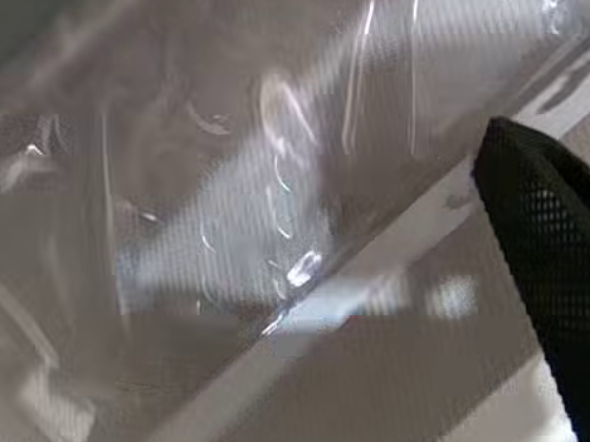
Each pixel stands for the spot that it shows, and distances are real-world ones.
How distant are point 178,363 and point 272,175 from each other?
0.05m

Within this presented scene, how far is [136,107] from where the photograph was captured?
0.21 meters

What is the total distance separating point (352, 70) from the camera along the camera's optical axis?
0.651 ft

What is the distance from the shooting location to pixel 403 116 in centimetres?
19.5

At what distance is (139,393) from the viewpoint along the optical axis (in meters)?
0.20

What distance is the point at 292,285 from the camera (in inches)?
7.76

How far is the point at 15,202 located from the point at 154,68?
54 mm

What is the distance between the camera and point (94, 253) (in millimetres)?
211

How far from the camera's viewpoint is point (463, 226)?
0.627ft

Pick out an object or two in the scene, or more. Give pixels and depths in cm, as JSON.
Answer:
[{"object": "flat silvery packet", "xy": [242, 127], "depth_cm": 20.4}]

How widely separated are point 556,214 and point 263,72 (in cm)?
10.7

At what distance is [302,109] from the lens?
0.20 metres

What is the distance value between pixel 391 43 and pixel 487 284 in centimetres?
5.8

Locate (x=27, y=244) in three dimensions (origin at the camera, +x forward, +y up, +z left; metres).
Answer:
(0.217, -0.007, 0.073)

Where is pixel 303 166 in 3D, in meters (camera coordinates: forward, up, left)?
(0.200, 0.013, -0.002)
